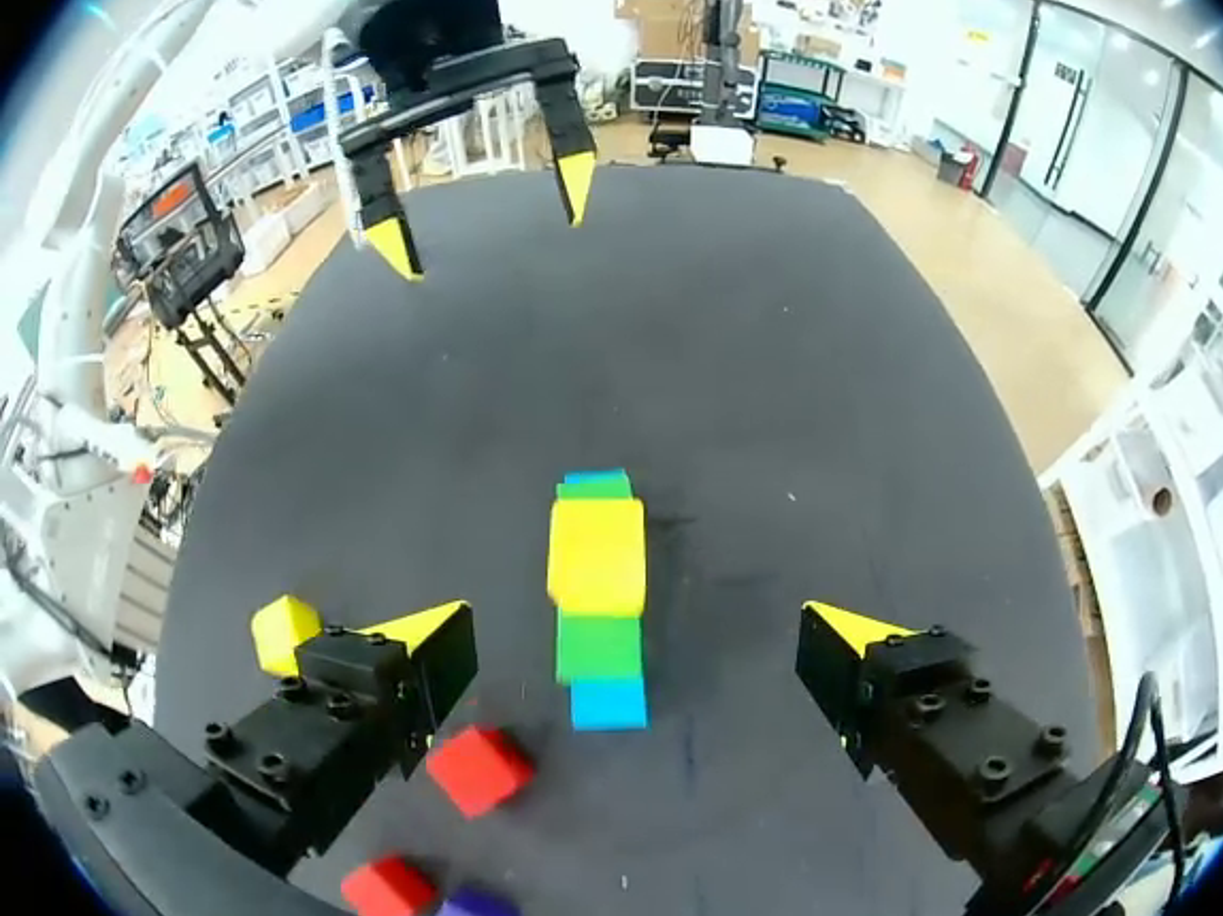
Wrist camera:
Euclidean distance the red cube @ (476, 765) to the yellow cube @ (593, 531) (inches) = 4.6
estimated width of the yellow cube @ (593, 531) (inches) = 1.1
